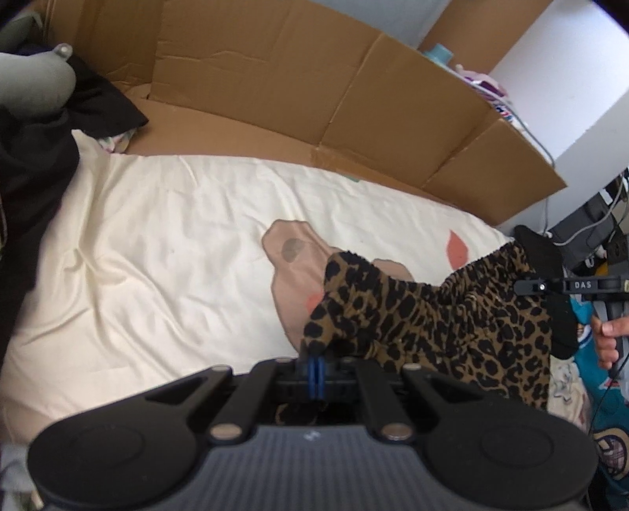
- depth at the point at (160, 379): 7.5 inches.
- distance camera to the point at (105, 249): 8.4 inches.
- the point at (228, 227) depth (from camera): 11.0 inches.
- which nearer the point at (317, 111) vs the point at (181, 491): The point at (181, 491).
